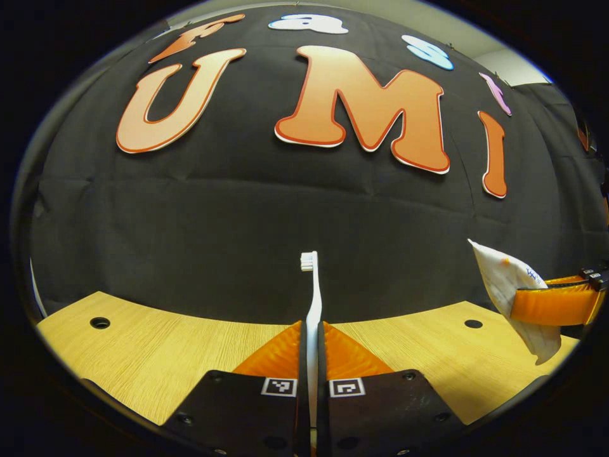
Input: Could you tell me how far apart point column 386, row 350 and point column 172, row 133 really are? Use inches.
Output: It comes to 25.4 in.
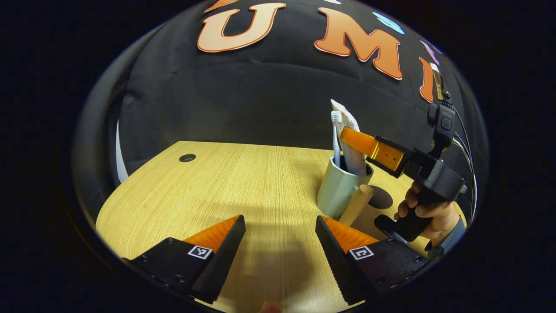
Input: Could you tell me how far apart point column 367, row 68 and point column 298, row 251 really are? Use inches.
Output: It comes to 24.2 in.
